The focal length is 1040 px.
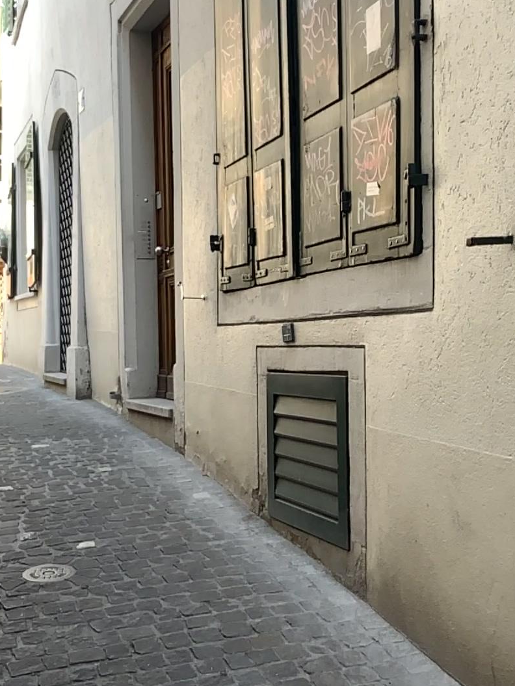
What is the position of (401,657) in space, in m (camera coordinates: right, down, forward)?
(0.43, 0.93, 3.10)

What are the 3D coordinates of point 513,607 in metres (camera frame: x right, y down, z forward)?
(0.66, 0.68, 2.67)

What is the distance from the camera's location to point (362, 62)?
3463 millimetres

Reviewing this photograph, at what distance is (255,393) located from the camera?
461cm

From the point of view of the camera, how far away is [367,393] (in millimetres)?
3508

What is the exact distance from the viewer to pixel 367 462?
11.6ft

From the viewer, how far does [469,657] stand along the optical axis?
9.49 ft

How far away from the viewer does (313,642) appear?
3.22m

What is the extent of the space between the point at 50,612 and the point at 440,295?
1670 mm

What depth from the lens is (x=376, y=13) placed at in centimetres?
335

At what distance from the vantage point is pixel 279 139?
4.21 m

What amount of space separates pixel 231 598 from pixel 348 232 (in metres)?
1.32

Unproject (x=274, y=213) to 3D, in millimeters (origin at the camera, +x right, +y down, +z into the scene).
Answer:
(71, -532, 4281)

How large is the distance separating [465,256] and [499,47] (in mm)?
560

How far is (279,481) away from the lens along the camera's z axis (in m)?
4.30
